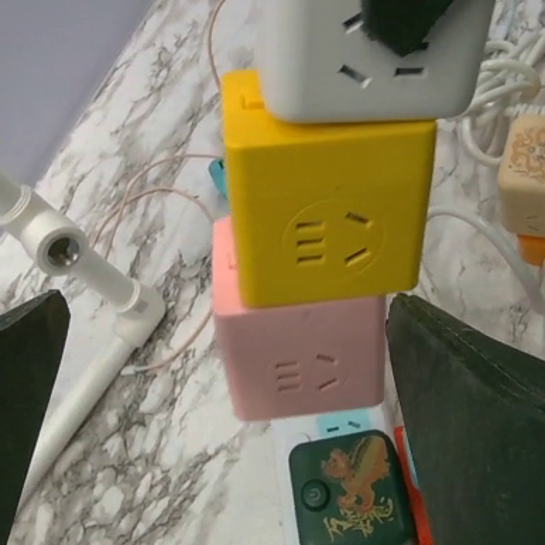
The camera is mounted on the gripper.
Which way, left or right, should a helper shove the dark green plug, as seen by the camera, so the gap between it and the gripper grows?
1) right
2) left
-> 1
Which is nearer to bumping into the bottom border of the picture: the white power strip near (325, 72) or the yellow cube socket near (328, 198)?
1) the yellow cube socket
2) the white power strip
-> 1
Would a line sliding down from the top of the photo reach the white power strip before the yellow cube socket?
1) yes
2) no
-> 1
